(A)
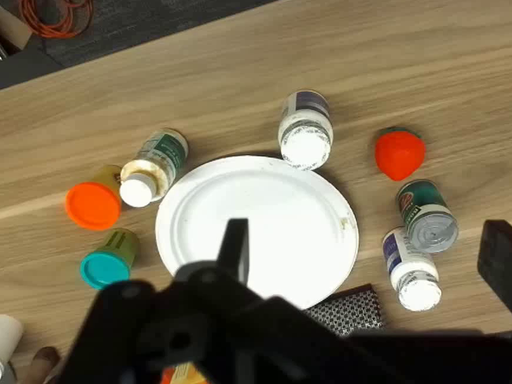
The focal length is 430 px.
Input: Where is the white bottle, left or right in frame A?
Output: Left.
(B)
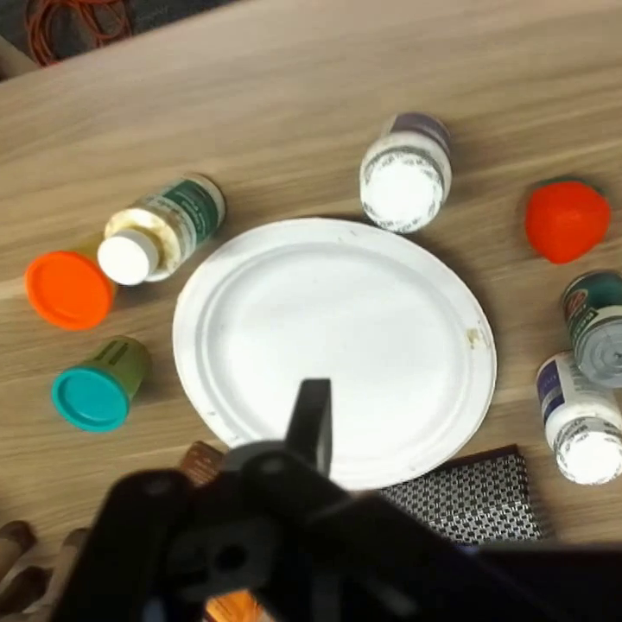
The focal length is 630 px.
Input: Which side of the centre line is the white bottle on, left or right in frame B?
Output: Right.
